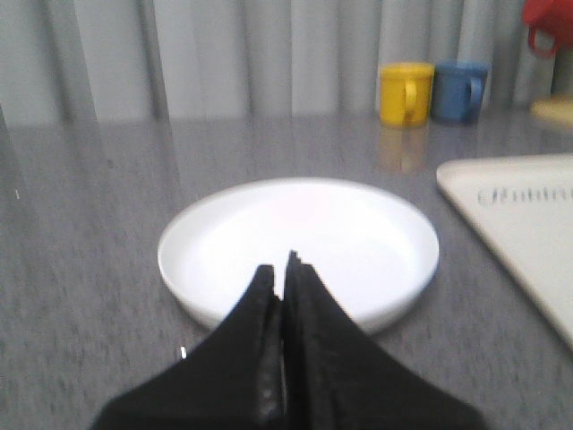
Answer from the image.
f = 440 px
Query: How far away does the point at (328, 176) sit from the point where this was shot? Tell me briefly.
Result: Somewhere near 46.4 centimetres.
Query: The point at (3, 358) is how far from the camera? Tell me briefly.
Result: About 23.3 centimetres from the camera.
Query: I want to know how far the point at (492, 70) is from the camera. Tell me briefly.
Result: About 70.8 centimetres from the camera.
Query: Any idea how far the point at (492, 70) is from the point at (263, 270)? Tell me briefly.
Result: roughly 71.3 centimetres
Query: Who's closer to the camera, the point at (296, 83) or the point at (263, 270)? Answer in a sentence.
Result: The point at (263, 270) is nearer.
